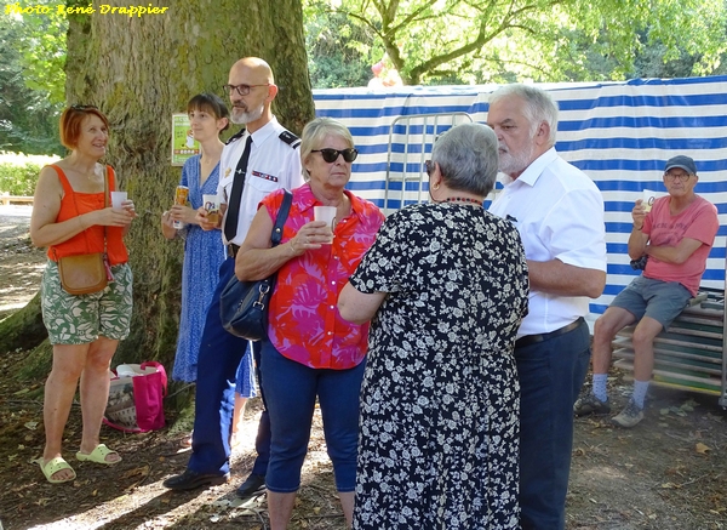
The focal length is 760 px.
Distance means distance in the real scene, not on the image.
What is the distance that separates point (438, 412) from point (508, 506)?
0.44 metres

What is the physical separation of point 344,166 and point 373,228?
0.96 ft

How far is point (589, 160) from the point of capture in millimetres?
7523

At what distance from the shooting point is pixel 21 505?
13.0 feet

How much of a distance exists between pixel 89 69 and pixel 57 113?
29287mm

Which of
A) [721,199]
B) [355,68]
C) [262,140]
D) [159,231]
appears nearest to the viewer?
[262,140]

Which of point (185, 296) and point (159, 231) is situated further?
point (159, 231)

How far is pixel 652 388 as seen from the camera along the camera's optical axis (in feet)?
20.0

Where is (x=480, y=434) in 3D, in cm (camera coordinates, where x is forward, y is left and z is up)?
(241, -37, -54)

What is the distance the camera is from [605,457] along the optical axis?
15.6ft

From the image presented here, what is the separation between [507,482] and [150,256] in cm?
351

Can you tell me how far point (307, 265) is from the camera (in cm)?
297

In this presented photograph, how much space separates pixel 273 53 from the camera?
5141 millimetres

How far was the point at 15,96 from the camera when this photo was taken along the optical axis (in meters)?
39.0

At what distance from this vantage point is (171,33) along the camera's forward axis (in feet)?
16.7

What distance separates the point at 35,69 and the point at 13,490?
29.2 feet

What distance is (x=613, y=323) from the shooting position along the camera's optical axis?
5785 mm

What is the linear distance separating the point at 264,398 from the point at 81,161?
5.87ft

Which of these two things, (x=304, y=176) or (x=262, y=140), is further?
(x=262, y=140)

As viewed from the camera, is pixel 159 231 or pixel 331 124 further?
pixel 159 231

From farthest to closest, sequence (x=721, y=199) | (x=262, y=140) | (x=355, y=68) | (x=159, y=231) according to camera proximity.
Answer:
(x=355, y=68), (x=721, y=199), (x=159, y=231), (x=262, y=140)

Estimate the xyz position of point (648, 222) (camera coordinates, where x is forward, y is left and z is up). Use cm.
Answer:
(585, -221, 33)

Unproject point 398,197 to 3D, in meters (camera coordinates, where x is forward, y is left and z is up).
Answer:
(8.50, -0.39, 0.76)
